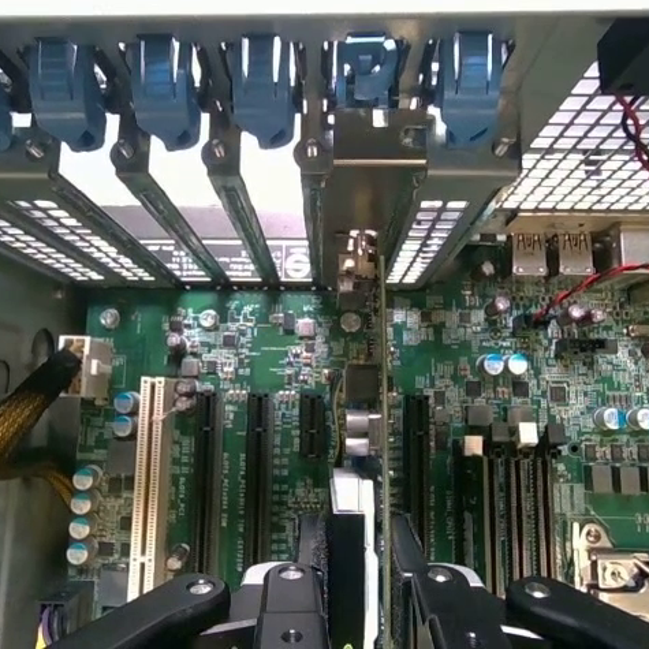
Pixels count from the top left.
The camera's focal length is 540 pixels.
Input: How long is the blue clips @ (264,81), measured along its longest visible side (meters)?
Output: 0.022 m
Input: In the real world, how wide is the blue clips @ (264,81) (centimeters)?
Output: 1.1 cm
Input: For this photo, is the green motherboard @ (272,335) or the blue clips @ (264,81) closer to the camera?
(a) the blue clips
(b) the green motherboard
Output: a
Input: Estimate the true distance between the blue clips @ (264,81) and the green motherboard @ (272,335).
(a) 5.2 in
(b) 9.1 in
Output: a
